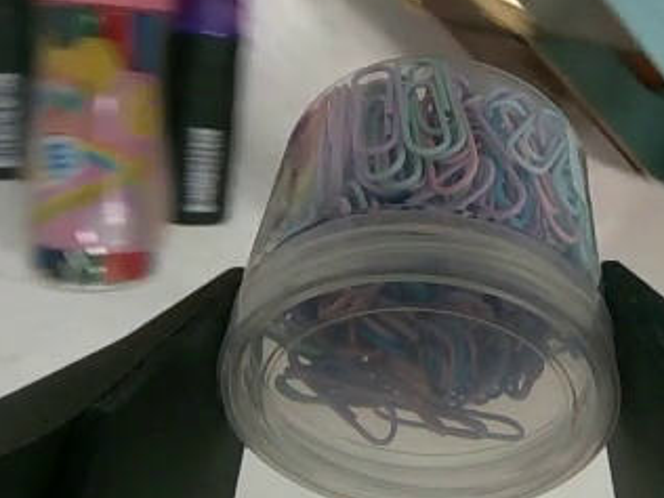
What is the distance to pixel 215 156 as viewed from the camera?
1.044ft

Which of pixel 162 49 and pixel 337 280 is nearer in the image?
pixel 337 280

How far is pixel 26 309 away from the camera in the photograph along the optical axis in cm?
33.1

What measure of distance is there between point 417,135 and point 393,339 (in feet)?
0.102

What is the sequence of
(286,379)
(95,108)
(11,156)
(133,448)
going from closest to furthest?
1. (133,448)
2. (286,379)
3. (95,108)
4. (11,156)

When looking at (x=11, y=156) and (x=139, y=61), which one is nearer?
(x=139, y=61)

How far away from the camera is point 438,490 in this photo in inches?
5.34

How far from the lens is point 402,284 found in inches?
4.40

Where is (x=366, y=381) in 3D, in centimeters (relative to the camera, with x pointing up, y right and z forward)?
(-1.9, 0.5, 12.3)

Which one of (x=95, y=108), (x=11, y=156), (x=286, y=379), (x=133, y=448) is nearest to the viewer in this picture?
(x=133, y=448)

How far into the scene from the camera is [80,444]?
0.277ft

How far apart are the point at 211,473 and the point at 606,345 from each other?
0.194ft

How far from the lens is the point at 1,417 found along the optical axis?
9.0 centimetres

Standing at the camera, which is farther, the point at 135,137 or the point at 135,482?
the point at 135,137

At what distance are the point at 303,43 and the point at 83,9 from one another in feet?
0.295

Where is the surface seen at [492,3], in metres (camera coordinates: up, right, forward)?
(0.068, 0.044, 0.223)

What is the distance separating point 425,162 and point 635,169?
20.8cm

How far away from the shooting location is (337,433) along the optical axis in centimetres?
13.0

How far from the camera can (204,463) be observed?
0.121 metres

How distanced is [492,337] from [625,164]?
0.216 m

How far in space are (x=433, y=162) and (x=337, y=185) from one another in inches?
0.59

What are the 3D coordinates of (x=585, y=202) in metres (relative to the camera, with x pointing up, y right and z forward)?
(0.008, 0.043, 0.136)

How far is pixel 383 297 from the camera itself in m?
0.113
